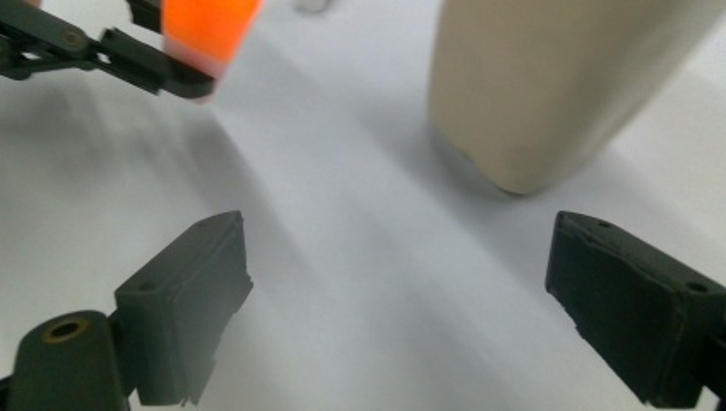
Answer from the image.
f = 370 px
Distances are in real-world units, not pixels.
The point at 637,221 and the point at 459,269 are 9.1 cm apart.
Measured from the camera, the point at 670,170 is 19.1 cm away.
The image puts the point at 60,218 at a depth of 18.7 cm.
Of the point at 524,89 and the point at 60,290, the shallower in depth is the point at 524,89.
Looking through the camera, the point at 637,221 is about 17.7 cm away.
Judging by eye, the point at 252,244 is 17.7 cm from the camera.
